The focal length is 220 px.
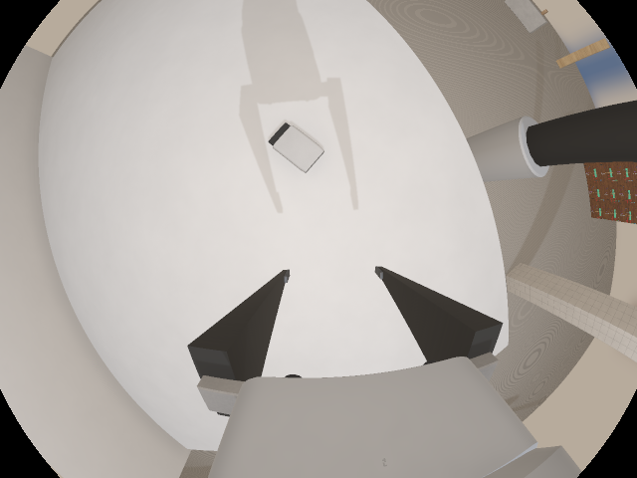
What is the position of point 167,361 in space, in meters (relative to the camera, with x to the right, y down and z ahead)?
(-0.222, 0.181, 0.233)

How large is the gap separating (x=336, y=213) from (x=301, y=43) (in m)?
0.202

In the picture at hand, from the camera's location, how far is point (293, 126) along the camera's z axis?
18.5cm

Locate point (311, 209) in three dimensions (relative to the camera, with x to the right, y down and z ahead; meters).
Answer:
(-0.007, -0.028, 0.205)

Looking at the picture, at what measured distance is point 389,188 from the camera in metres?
0.203

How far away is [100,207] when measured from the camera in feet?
0.649

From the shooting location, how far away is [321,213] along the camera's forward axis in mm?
206

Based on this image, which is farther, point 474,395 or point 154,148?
point 154,148

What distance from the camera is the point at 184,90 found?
18.1 centimetres

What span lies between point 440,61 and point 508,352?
2.228 metres

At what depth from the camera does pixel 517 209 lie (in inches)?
39.52

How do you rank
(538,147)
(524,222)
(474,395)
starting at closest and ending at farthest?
(474,395), (538,147), (524,222)

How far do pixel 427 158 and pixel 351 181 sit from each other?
0.087 meters

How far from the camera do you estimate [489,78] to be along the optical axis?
0.869m

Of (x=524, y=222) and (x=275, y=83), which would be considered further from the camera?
(x=524, y=222)

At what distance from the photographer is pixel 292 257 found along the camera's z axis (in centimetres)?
21.2

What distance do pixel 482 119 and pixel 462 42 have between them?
64.2 cm
